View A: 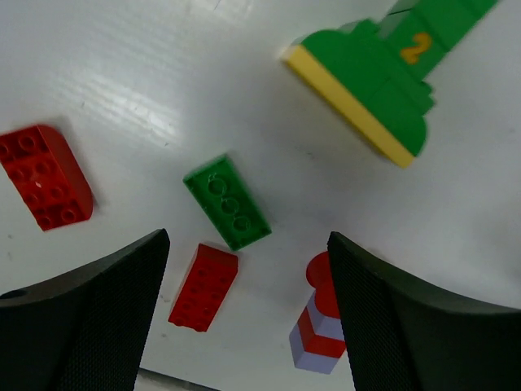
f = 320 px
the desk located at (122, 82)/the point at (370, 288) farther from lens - The desk located at (122, 82).
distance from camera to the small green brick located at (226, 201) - 21.1 centimetres.
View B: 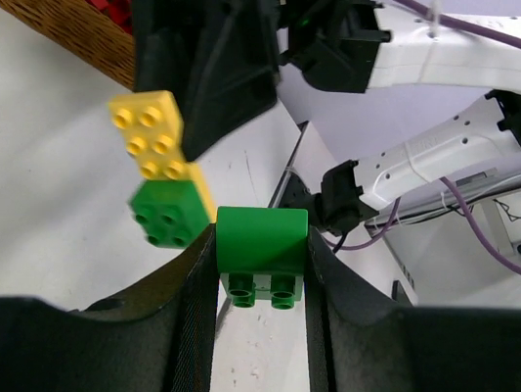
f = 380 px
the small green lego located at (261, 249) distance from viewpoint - 12.4 centimetres.
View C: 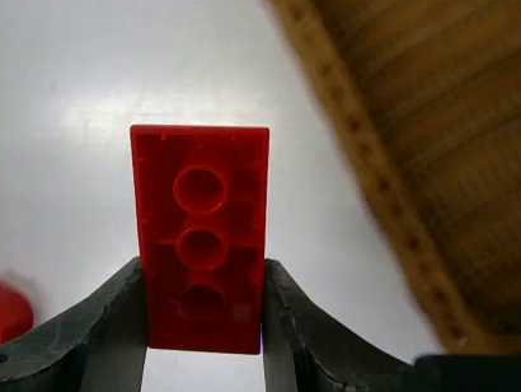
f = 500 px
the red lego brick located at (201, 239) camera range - 13.0 centimetres.
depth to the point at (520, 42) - 24.3 centimetres.
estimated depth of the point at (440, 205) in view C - 25.2 centimetres.
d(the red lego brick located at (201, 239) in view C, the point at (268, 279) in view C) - 2.0 centimetres.
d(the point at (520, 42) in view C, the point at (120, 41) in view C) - 21.2 centimetres.
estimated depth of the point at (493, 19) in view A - 18.6 centimetres.
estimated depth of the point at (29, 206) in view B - 31.2 centimetres.
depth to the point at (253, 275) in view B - 13.0 centimetres.
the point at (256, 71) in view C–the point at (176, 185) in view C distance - 17.0 centimetres.
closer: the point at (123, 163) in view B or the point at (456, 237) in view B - The point at (123, 163) in view B.
